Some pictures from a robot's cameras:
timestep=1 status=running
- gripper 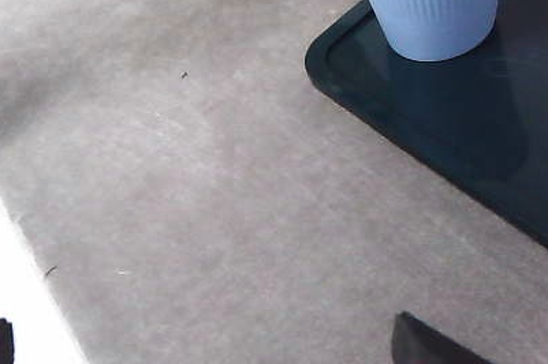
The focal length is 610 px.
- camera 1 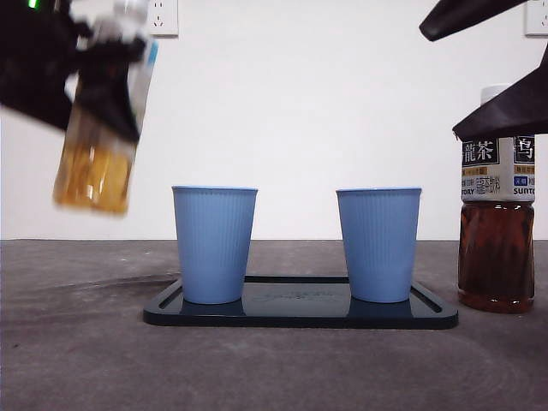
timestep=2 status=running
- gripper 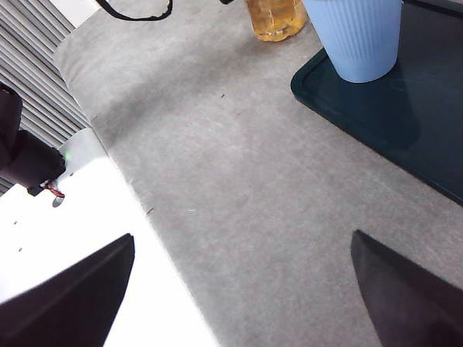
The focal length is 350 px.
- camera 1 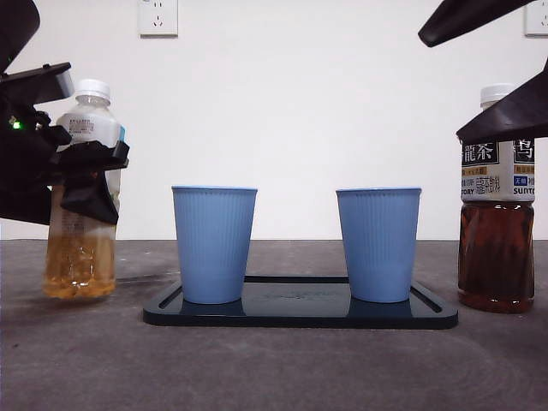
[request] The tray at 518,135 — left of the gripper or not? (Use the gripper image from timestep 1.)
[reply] No.
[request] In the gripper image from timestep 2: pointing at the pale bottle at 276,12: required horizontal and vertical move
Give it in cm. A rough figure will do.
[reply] 4 centimeters right, 8 centimeters up.
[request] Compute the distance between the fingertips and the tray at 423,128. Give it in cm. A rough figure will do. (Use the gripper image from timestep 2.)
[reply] Around 22 centimeters.
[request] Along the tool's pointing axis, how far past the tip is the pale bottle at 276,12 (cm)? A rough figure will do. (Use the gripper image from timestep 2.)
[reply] Around 30 centimeters.
